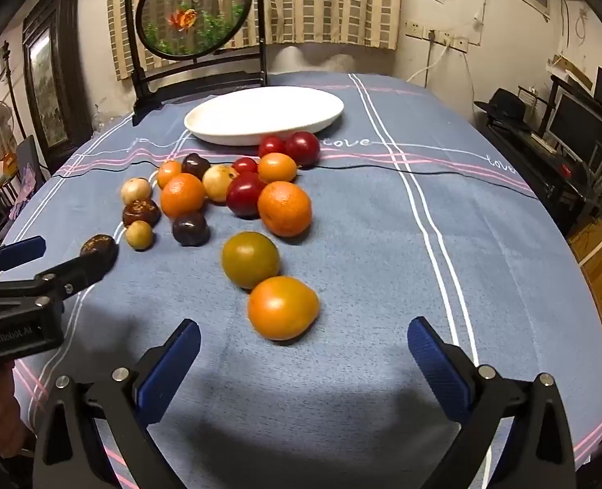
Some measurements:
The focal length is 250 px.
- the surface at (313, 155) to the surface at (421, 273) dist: 16.6 centimeters
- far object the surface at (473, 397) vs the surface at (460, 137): The surface at (460, 137)
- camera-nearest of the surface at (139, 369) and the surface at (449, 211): The surface at (139, 369)
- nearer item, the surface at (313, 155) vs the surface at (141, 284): The surface at (141, 284)
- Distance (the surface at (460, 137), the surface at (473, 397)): 41.6 centimeters
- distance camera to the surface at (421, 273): 17.2 centimeters
